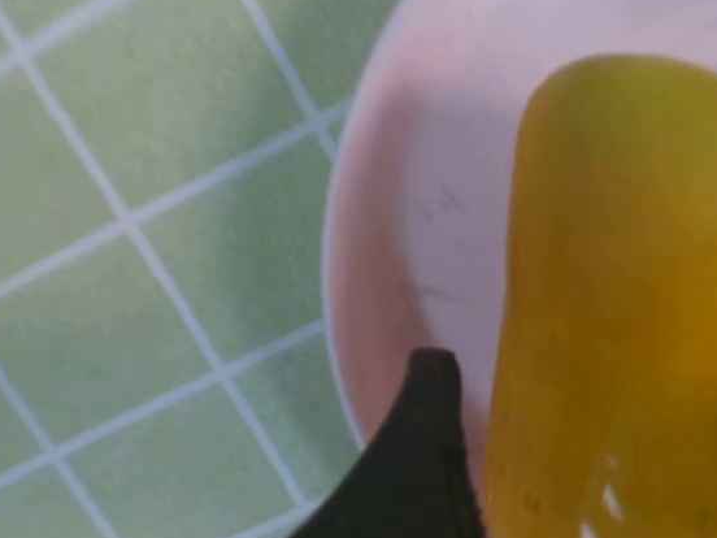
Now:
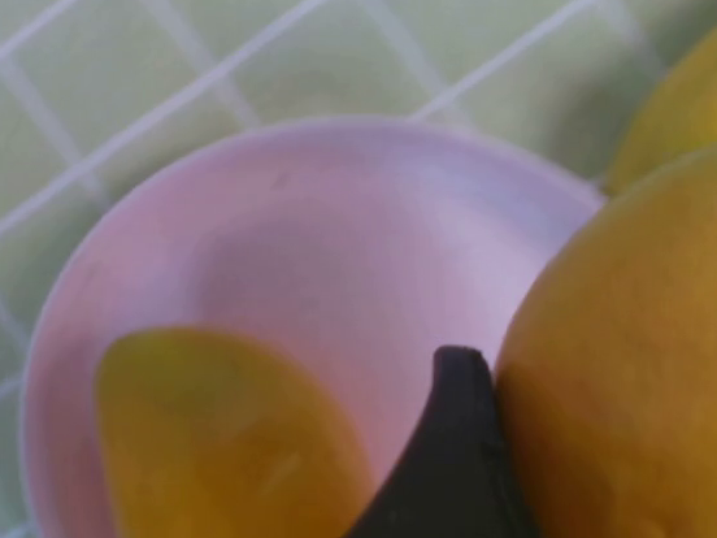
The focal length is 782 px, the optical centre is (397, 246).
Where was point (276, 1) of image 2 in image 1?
out of view
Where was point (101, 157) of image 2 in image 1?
out of view
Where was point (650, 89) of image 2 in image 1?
out of view
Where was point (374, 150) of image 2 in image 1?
out of view
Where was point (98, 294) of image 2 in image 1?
[442, 15]
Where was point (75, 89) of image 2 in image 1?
out of view
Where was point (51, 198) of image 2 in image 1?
out of view
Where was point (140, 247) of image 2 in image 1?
out of view
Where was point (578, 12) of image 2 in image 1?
out of view
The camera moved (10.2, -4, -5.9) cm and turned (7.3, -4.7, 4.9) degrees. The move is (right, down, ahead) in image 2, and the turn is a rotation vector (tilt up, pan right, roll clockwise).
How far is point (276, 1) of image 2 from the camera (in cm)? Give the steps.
Match in image 1: out of view, so can't triangulate
Estimated depth ≈ 21.6 cm
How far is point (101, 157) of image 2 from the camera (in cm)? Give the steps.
Match in image 1: out of view, so can't triangulate
Estimated depth ≈ 22.8 cm
